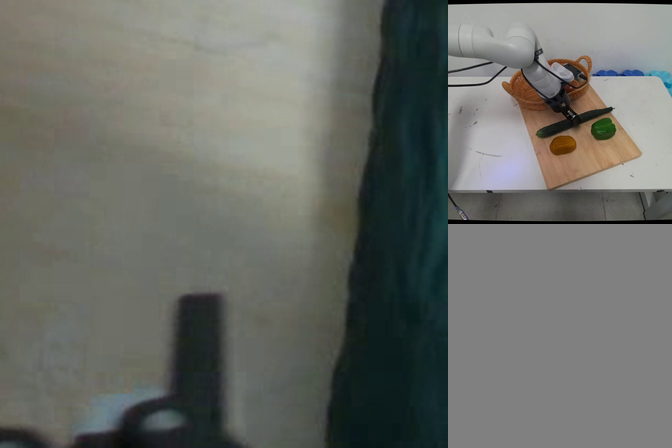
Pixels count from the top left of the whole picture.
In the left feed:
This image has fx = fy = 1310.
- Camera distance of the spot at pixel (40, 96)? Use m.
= 0.230
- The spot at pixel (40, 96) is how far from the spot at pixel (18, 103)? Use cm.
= 0.4
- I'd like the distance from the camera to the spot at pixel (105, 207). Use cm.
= 23.0
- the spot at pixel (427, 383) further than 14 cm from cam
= yes
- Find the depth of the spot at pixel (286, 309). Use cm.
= 23.1
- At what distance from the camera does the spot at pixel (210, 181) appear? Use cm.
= 23.1
